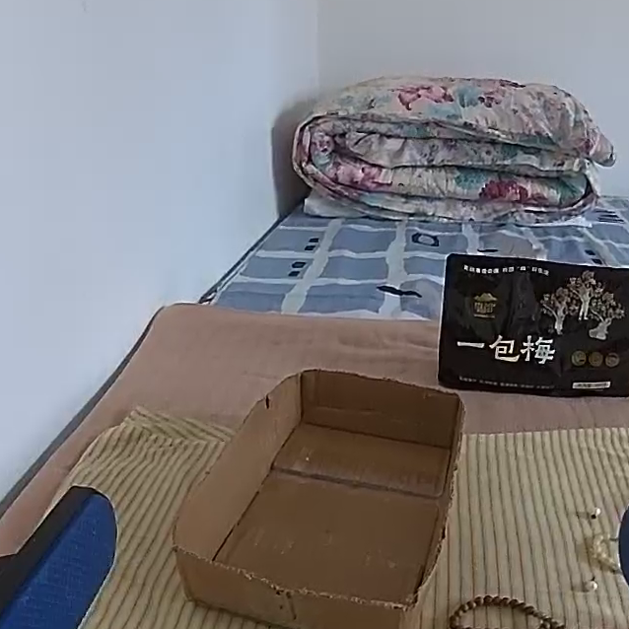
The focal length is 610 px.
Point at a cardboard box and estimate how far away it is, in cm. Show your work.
Pixel: (313, 526)
Edges: (211, 466), (443, 531)
Apparent size = √((443 − 211)² + (531 − 466)²) = 241 px
Actual size ≈ 18.9 cm
Depth = focal length × actual size / apparent size = 610 × 18.9 / 241 = 47.8 cm
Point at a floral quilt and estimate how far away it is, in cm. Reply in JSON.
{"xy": [389, 148], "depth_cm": 133.5}
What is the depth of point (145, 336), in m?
0.776
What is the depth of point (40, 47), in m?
0.484
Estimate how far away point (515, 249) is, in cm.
120.7
